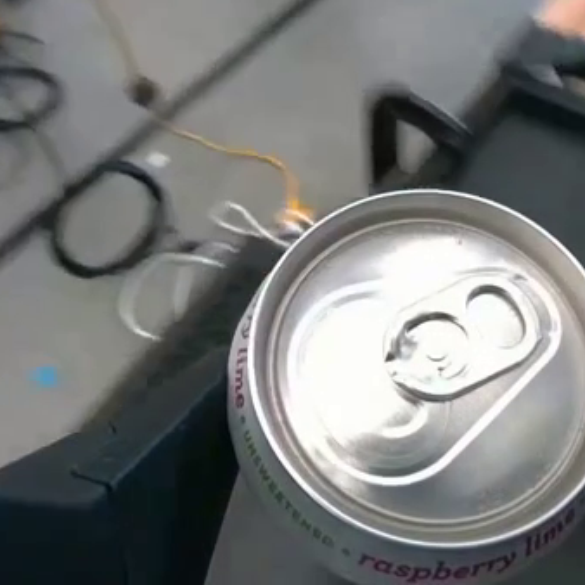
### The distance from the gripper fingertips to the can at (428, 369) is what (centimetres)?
2.5 cm

